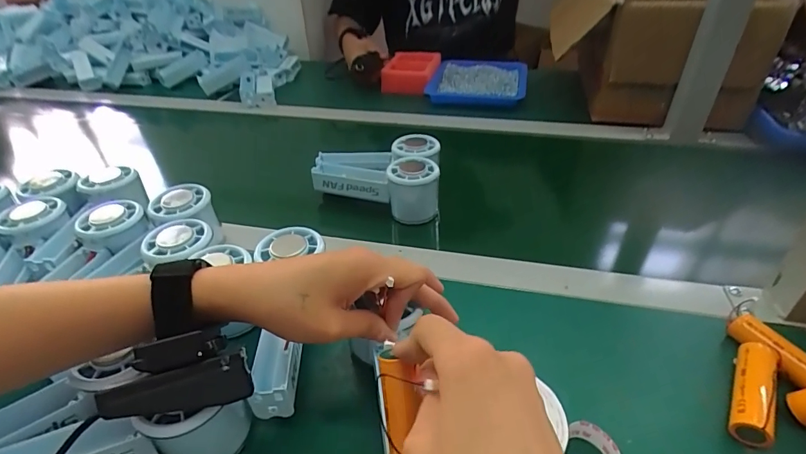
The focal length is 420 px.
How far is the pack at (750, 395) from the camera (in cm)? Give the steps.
Edges: (755, 342), (750, 446)
Actual size ~ 7.0 cm
Size in pixels = sqrt((755 - 750)**2 + (446 - 342)**2) = 104 px
Depth = focal length * actual size / size in pixels = 420 * 7.0 / 104 = 28.3 cm
